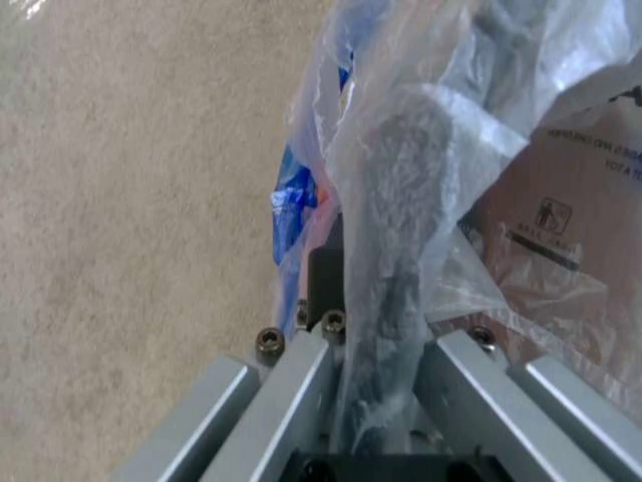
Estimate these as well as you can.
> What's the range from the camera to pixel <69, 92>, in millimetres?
427 mm.
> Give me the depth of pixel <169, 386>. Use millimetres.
Looks like 414 mm.
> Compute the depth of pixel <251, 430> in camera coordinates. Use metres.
Maybe 0.068 m.
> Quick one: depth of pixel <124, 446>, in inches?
It's 16.2 in away.
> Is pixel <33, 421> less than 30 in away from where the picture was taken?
yes
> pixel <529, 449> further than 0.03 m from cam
yes
